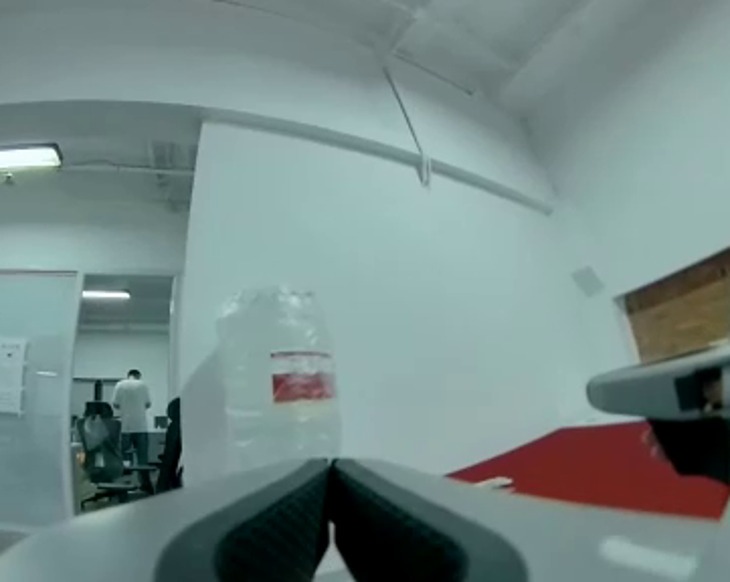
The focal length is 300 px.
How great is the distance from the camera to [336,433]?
59.5 cm

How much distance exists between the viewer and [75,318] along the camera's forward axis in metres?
1.878

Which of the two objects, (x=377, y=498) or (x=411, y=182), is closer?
(x=377, y=498)

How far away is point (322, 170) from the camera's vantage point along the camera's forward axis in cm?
118.5

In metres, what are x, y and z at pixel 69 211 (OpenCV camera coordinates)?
(-2.765, -0.825, 2.075)

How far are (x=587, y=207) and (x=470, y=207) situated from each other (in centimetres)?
119.7

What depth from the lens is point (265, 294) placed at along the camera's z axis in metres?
0.609

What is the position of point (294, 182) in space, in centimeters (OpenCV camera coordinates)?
(-25.8, -41.1, 109.4)

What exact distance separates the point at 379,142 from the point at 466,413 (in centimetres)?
121.9

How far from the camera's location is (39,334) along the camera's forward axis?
5.454 feet

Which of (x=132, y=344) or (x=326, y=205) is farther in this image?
(x=132, y=344)

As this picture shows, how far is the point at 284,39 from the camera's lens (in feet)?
4.573

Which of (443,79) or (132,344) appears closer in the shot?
(443,79)

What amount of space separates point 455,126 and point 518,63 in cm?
106.8

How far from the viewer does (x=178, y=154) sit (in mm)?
2025

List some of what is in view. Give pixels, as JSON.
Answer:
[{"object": "water bottle", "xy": [278, 380]}]

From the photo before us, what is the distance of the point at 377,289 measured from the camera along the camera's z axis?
3.590ft

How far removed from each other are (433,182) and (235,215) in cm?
101.7
